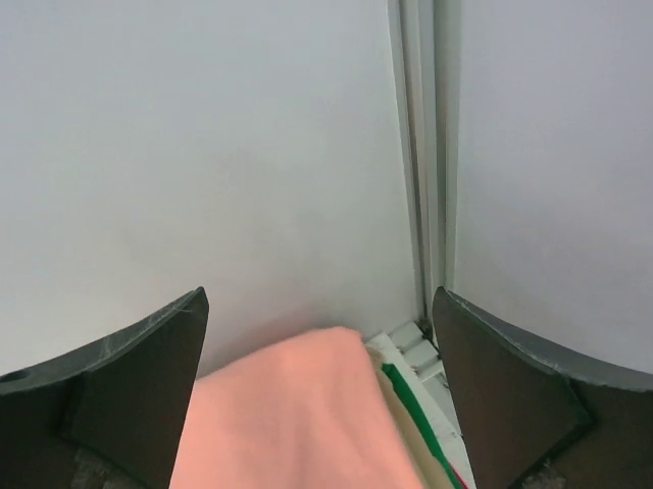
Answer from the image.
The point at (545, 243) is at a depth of 24.5 centimetres.
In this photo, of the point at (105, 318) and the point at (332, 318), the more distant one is the point at (332, 318).
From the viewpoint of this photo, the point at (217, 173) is 24.1 centimetres away.
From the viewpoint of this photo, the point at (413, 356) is 45.6 centimetres away.
